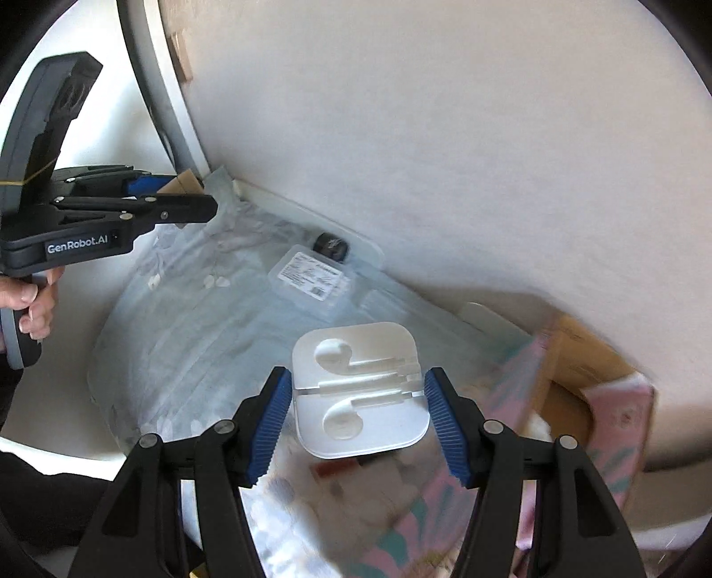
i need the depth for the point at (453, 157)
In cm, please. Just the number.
15.2
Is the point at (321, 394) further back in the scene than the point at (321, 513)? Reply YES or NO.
NO
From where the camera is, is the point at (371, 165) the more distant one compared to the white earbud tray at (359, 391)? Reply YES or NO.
YES
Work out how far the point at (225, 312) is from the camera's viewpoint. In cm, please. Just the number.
27.1
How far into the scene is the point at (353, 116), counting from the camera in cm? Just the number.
16.9
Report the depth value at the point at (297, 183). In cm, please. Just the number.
26.5
